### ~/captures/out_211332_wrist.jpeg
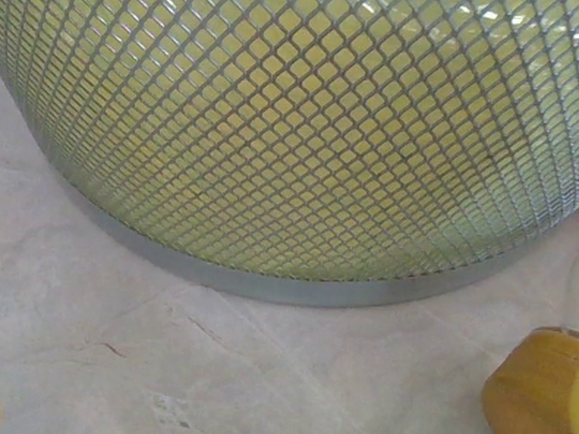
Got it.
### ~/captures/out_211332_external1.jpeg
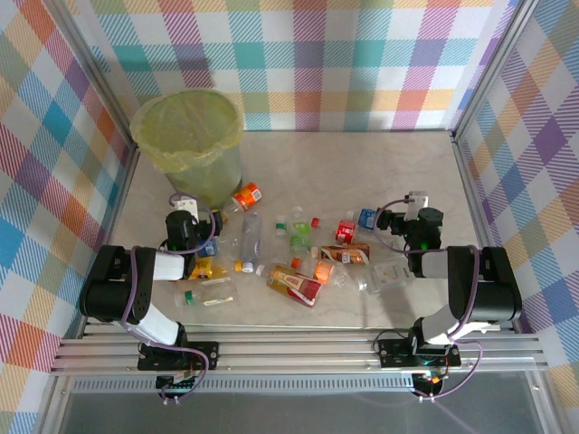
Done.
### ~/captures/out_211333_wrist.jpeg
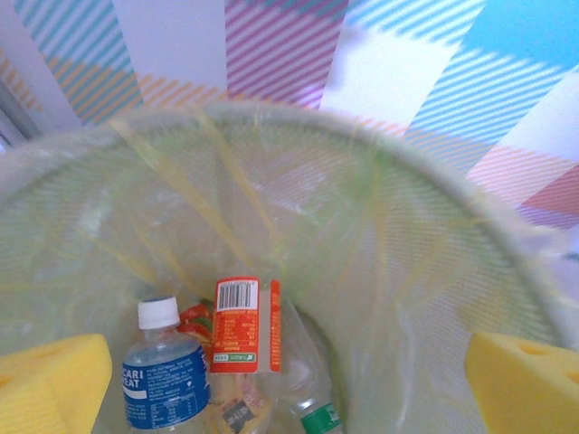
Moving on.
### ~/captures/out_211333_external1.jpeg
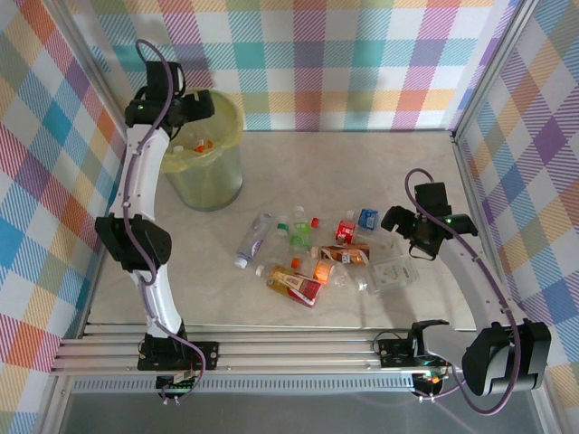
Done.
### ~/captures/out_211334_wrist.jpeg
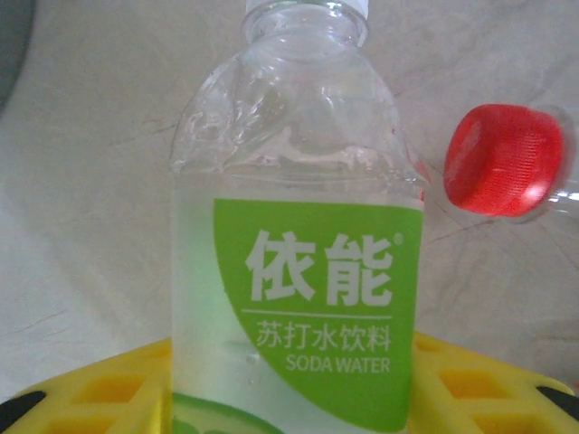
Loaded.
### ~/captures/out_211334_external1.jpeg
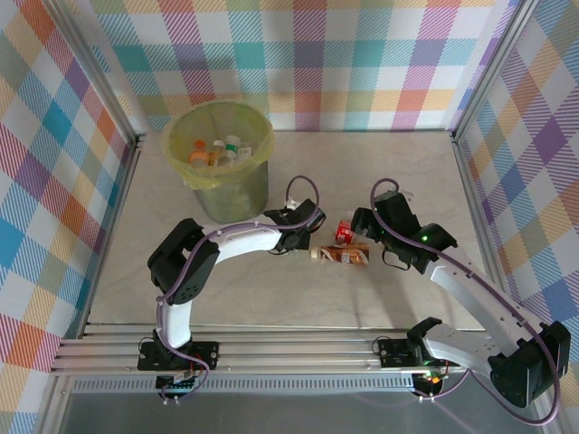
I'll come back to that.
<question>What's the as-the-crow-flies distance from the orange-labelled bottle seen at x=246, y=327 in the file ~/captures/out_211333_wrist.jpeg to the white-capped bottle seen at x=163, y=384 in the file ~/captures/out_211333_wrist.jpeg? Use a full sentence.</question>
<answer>The white-capped bottle seen at x=163, y=384 in the file ~/captures/out_211333_wrist.jpeg lies at a distance from the orange-labelled bottle seen at x=246, y=327 in the file ~/captures/out_211333_wrist.jpeg of about 7.2 cm.</answer>
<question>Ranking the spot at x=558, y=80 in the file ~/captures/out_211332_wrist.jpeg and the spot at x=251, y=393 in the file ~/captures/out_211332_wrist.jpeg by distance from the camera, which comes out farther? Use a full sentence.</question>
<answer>Comparing the spot at x=251, y=393 in the file ~/captures/out_211332_wrist.jpeg and the spot at x=558, y=80 in the file ~/captures/out_211332_wrist.jpeg, the more distant object is the spot at x=251, y=393 in the file ~/captures/out_211332_wrist.jpeg.</answer>
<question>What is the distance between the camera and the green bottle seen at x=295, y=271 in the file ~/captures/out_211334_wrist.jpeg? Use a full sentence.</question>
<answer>The distance from the camera to the green bottle seen at x=295, y=271 in the file ~/captures/out_211334_wrist.jpeg is 6.4 cm.</answer>
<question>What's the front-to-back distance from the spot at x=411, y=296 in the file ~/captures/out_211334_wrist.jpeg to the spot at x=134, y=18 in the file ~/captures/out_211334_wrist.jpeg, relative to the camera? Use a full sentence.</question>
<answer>The offset in depth of the spot at x=134, y=18 in the file ~/captures/out_211334_wrist.jpeg relative to the spot at x=411, y=296 in the file ~/captures/out_211334_wrist.jpeg is 7.3 cm.</answer>
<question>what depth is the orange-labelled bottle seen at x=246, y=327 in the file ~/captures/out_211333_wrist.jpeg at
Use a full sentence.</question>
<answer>The estimated depth of the orange-labelled bottle seen at x=246, y=327 in the file ~/captures/out_211333_wrist.jpeg from the camera is 28.1 cm.</answer>
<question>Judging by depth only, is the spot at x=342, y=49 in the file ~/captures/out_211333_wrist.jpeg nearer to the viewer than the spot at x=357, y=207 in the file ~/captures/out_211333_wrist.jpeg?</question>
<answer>Nope</answer>
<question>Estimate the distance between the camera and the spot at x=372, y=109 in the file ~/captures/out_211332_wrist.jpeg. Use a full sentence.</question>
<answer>The scene depth at the spot at x=372, y=109 in the file ~/captures/out_211332_wrist.jpeg is 9.3 cm.</answer>
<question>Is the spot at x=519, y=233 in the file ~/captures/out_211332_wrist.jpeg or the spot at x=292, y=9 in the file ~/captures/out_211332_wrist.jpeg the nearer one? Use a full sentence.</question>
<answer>In the depth comparison of the spot at x=519, y=233 in the file ~/captures/out_211332_wrist.jpeg and the spot at x=292, y=9 in the file ~/captures/out_211332_wrist.jpeg, the closer one is the spot at x=292, y=9 in the file ~/captures/out_211332_wrist.jpeg.</answer>
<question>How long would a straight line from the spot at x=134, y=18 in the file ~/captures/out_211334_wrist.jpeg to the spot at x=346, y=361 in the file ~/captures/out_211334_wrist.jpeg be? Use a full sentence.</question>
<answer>The direct distance between the spot at x=134, y=18 in the file ~/captures/out_211334_wrist.jpeg and the spot at x=346, y=361 in the file ~/captures/out_211334_wrist.jpeg works out to 14.8 cm.</answer>
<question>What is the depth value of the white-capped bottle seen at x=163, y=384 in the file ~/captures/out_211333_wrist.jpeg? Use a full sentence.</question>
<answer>The camera sees the white-capped bottle seen at x=163, y=384 in the file ~/captures/out_211333_wrist.jpeg at a depth of 25.6 cm.</answer>
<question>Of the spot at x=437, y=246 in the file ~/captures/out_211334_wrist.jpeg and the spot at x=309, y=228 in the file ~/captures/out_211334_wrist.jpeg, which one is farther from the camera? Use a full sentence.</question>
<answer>Comparing the spot at x=437, y=246 in the file ~/captures/out_211334_wrist.jpeg and the spot at x=309, y=228 in the file ~/captures/out_211334_wrist.jpeg, the more distant object is the spot at x=437, y=246 in the file ~/captures/out_211334_wrist.jpeg.</answer>
